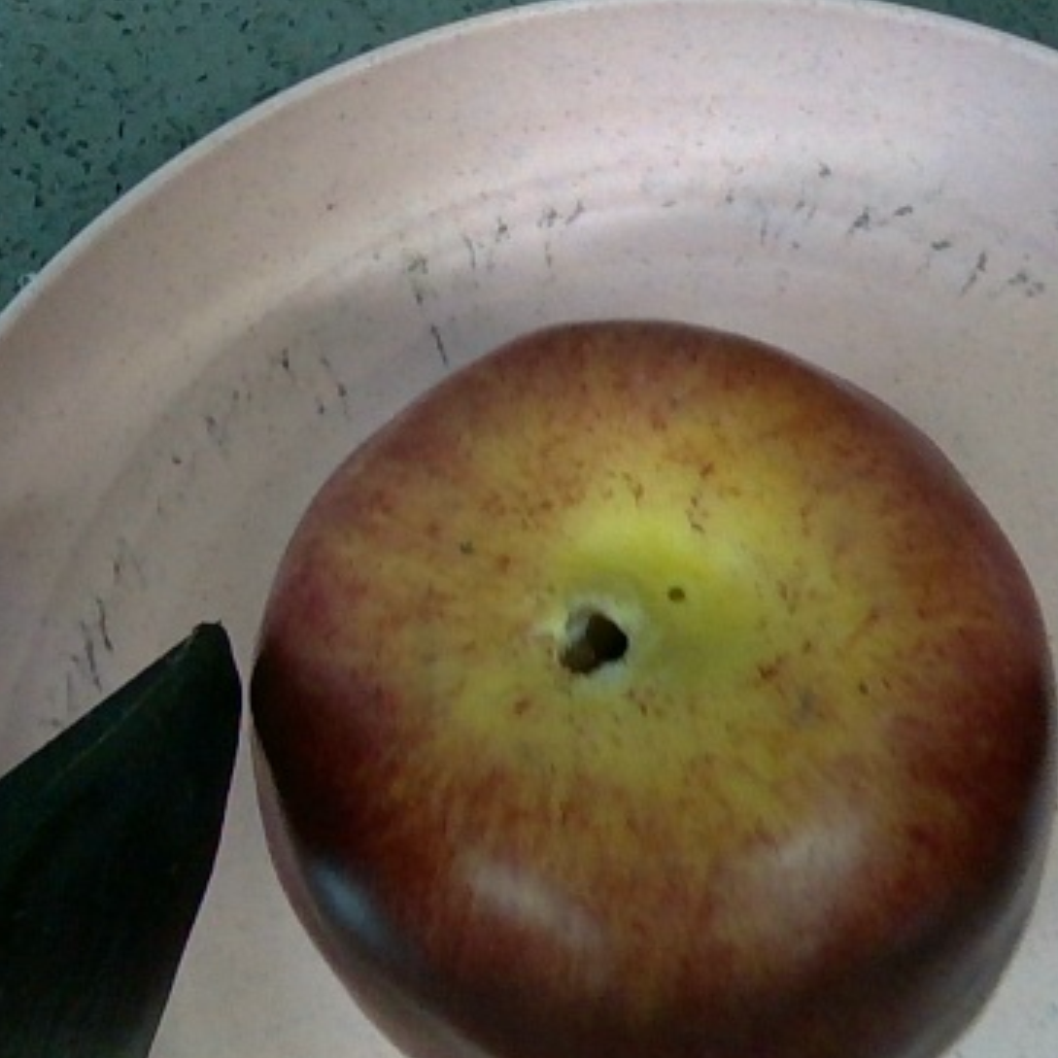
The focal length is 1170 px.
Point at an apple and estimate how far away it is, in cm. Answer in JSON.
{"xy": [651, 695], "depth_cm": 8.5}
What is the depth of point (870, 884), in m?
0.08
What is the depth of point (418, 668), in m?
0.09
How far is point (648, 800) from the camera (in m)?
0.08
